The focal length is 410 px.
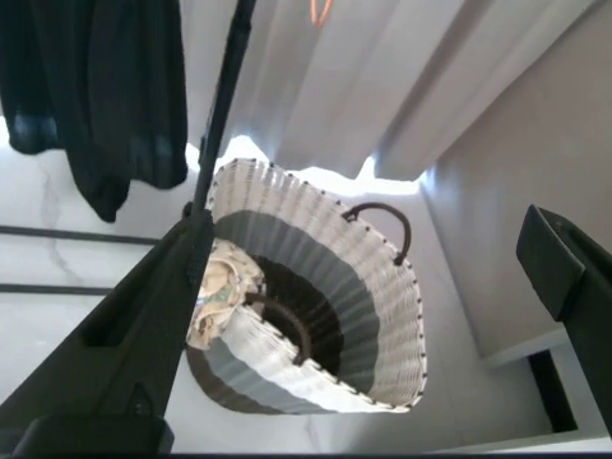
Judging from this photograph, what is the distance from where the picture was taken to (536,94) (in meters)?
1.175

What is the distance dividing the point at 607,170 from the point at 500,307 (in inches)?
19.55

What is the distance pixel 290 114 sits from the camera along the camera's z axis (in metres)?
1.104

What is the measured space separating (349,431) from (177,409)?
426 millimetres

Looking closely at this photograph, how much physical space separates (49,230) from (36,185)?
123 mm

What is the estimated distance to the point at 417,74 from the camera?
1.048 meters

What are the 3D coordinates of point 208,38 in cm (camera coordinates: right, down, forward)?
(-20.9, -41.0, 89.7)

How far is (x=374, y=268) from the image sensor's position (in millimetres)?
850

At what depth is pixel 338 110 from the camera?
1.130m

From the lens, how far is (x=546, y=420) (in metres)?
1.270

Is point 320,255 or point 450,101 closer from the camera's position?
point 320,255

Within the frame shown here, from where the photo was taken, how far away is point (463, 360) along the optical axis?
1272mm

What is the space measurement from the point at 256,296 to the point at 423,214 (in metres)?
1.062

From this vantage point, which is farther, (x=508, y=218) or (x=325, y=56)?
(x=508, y=218)

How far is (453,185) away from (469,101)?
0.353m

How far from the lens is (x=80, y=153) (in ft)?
2.146

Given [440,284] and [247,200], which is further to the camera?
[440,284]

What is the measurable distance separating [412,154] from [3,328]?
119.7cm

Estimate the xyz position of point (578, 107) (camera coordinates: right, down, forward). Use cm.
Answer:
(74.5, -33.4, 106.7)

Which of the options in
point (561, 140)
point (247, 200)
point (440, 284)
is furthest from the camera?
point (440, 284)

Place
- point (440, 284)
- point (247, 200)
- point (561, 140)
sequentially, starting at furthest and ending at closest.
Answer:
point (440, 284), point (561, 140), point (247, 200)

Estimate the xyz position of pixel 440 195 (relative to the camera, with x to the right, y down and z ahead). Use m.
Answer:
(0.501, -0.126, 1.503)

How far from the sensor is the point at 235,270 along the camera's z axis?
0.561 m
